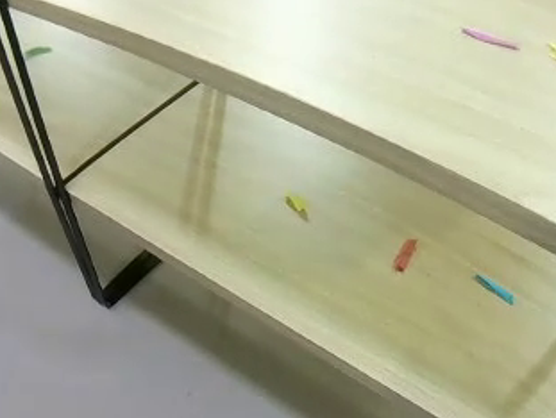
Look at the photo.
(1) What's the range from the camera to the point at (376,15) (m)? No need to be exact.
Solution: about 0.32m
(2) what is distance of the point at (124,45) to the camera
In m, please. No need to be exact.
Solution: about 0.33m
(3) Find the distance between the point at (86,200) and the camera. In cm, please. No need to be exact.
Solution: about 49cm
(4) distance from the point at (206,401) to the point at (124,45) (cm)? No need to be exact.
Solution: about 33cm
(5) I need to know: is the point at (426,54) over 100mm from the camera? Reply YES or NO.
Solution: YES
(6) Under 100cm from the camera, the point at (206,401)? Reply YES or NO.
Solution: YES
